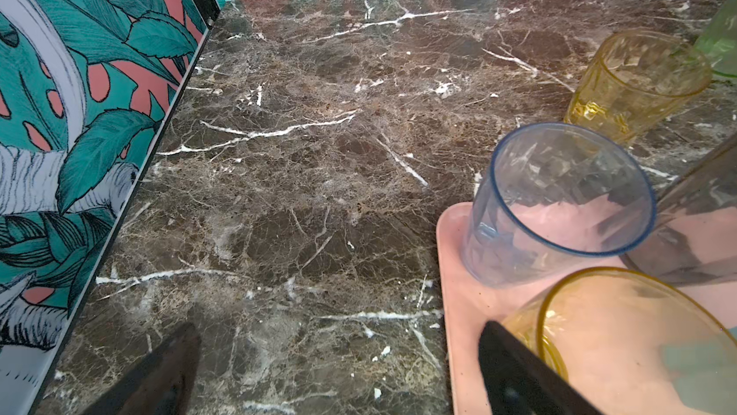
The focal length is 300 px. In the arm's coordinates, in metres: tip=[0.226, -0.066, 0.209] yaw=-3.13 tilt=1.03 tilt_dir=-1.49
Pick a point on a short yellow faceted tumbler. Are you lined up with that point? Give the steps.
Short yellow faceted tumbler: at (649, 357)
Spot straight below the gripper: (357, 359)
Gap right in the picture ≈ 0.162 m
Gap up in the picture ≈ -0.003 m
Picture right, in the arm's axes = (cos(yaw), sin(yaw)) = (cos(-3.13), sin(-3.13)) = (-1.000, -0.012)
Picture up, in the arm's axes = (-sin(yaw), cos(yaw)) = (0.012, -1.000)
Move = gap right · picture right + gap up · picture up = 0.162 · (-1.000, -0.012) + (-0.003) · (0.012, -1.000) = (-0.162, 0.001) m
Target = tip + move = (0.226, -0.066) + (-0.162, 0.001) = (0.064, -0.065) m
Distance to move = √((-0.162)² + 0.001²) = 0.162 m
Lined up (within 0.02 m)? 0.162 ≥ 0.02, so no
